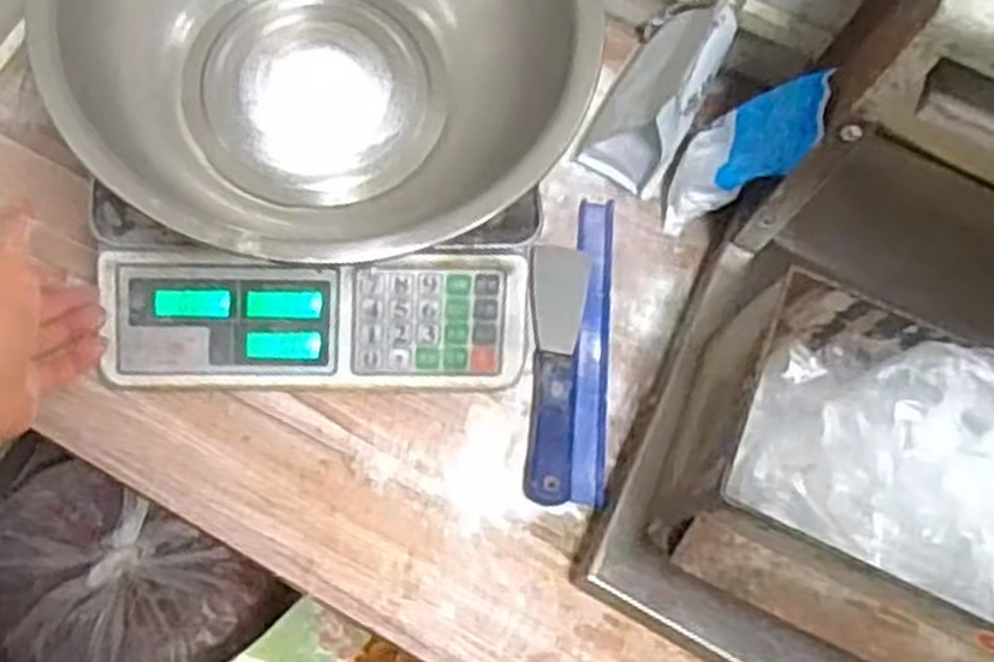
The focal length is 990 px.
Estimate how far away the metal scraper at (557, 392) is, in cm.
79.2
